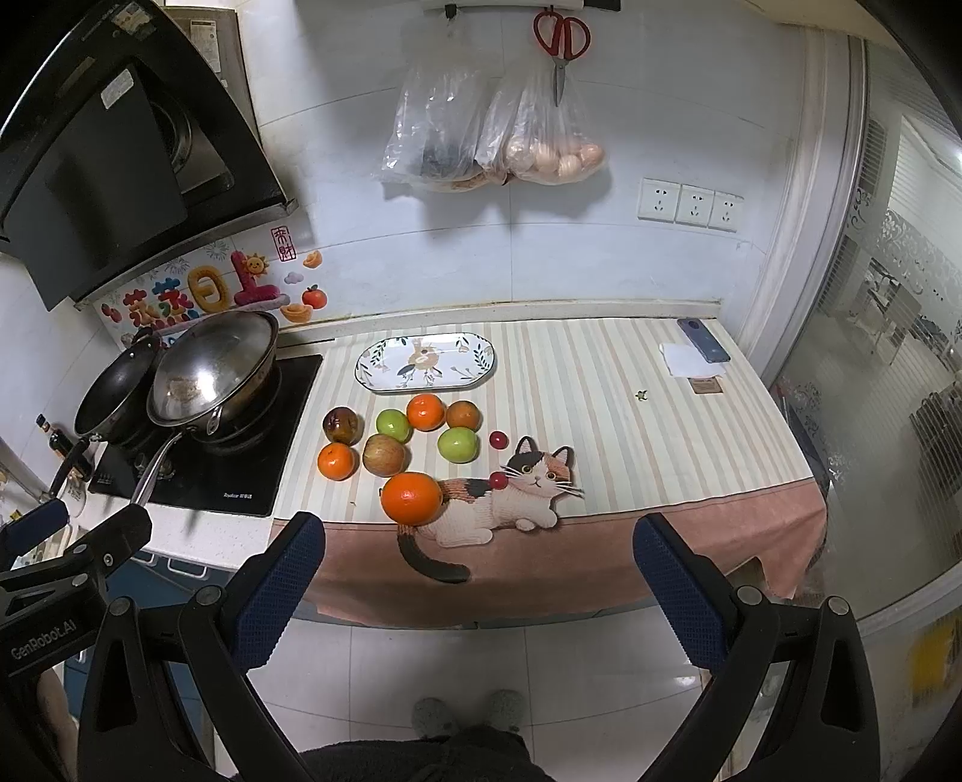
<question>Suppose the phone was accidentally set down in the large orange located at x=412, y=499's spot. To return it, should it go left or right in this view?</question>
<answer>right</answer>
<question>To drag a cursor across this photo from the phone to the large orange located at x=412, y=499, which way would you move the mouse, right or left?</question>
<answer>left</answer>
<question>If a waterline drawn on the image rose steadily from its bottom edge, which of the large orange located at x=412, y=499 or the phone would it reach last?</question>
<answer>the phone</answer>
